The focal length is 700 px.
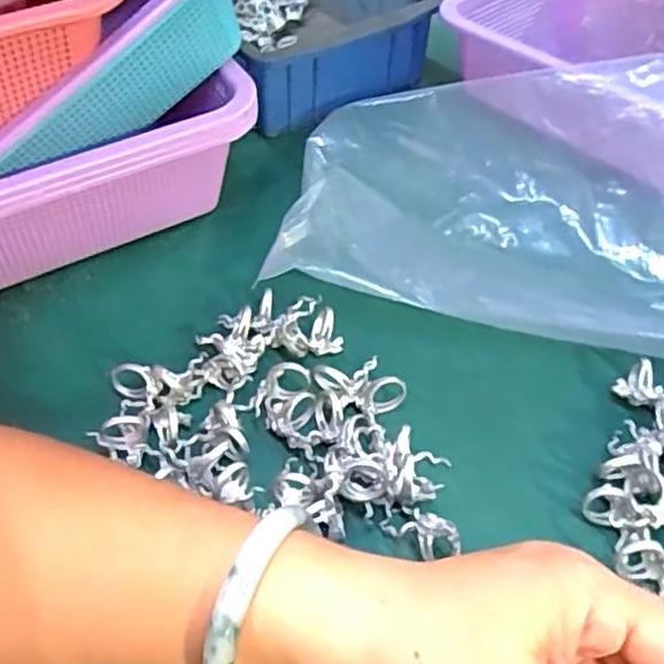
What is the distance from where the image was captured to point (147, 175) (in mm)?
394

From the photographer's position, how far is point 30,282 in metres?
0.426

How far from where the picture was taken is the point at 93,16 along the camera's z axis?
0.322 metres

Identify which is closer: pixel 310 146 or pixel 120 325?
pixel 120 325

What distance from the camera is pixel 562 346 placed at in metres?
0.403

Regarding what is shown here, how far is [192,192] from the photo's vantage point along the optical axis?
0.432 metres

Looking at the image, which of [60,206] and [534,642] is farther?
[60,206]

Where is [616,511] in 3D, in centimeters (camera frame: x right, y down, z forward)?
(12.7, 8.0, 32.4)

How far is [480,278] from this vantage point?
442 millimetres

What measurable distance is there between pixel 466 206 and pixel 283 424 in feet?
0.689

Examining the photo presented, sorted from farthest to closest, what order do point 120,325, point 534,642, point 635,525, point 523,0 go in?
point 523,0 > point 120,325 > point 635,525 > point 534,642

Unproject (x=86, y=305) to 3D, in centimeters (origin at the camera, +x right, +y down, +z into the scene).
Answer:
(-15.0, -1.7, 42.1)

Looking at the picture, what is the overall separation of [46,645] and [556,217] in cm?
37.2

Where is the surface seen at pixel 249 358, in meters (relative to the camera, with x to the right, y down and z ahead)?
(-0.046, 0.015, 0.383)

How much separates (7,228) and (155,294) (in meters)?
0.096

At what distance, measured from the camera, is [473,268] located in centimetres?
44.6

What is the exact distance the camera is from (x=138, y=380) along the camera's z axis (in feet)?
1.211

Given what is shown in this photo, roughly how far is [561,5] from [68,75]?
18.56 inches

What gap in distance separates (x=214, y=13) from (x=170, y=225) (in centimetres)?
13.8

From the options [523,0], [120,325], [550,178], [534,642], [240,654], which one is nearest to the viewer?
[534,642]

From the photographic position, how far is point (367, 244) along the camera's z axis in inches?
16.95

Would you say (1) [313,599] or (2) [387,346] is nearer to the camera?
(1) [313,599]

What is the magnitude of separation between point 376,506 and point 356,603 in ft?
0.368
